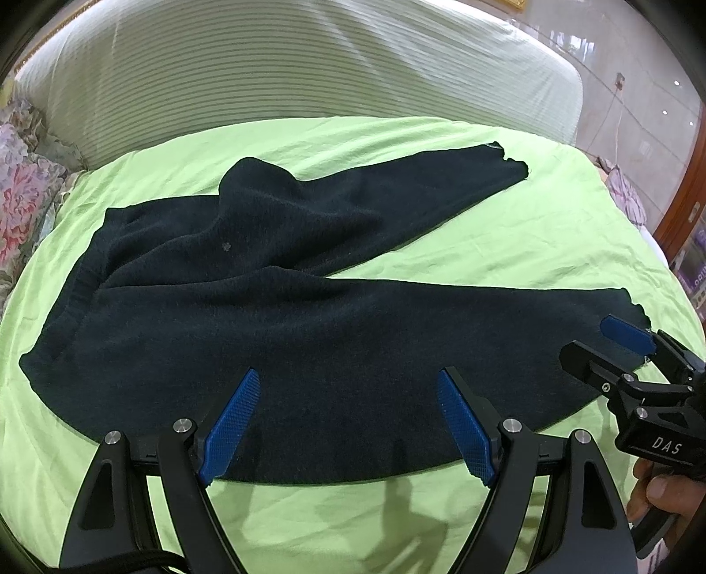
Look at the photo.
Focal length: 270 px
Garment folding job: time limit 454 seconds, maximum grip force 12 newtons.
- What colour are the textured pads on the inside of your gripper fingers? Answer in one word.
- Blue
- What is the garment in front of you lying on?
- A bed with a light green sheet
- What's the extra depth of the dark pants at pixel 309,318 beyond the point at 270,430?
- 0.044m.
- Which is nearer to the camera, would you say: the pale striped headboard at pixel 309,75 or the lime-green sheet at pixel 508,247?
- The lime-green sheet.
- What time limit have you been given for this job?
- 454 seconds
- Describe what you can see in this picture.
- A pair of black pants is spread out on a bed with a light green sheet and a pale striped headboard, with black gripper fingers in the foreground and a hand holding another gripper at the right.
